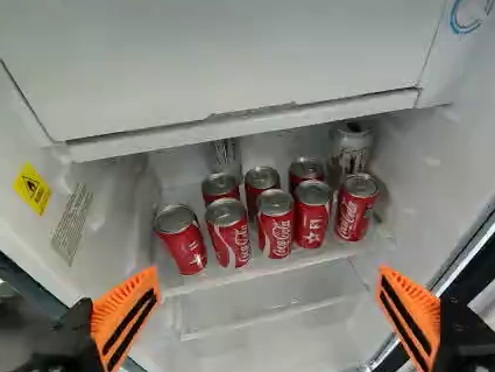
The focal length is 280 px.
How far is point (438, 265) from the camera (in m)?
0.372
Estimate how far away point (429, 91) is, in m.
0.279
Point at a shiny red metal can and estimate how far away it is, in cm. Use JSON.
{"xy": [226, 224], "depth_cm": 36.7}
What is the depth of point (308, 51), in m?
0.222
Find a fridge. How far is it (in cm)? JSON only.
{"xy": [76, 61], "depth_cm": 18.6}
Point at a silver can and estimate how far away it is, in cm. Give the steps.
Location: (353, 138)
Edge pixels: (331, 154), (370, 156)
Size in pixels = sqrt((370 - 331)**2 + (156 - 154)**2) = 39 px
Physical size ~ 5.9 cm
Depth = focal length * physical size / size in pixels = 280 * 5.9 / 39 = 42.4 cm
